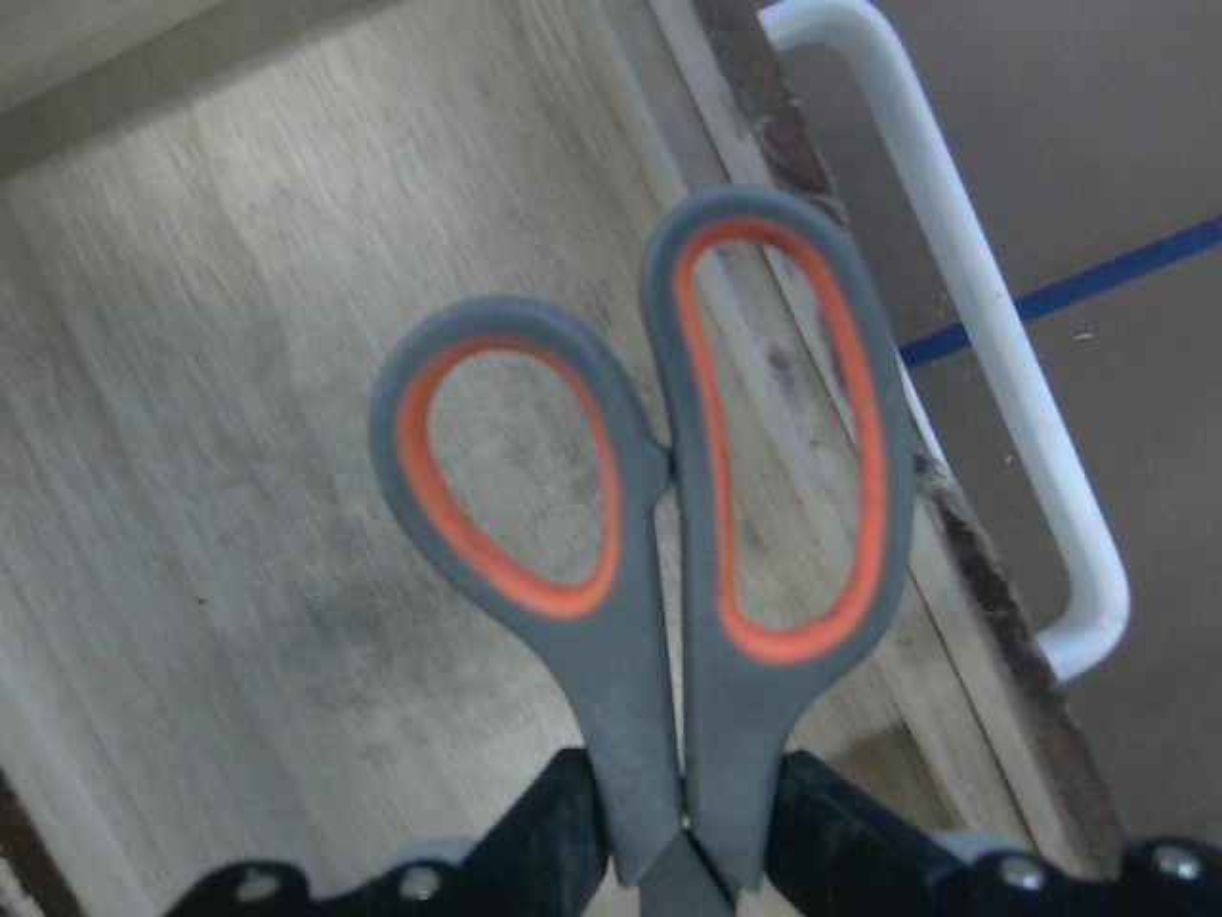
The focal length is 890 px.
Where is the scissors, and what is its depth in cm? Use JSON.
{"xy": [596, 631], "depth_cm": 13.4}
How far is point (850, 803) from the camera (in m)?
0.126
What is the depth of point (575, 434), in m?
0.234
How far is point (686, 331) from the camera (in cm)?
12.8
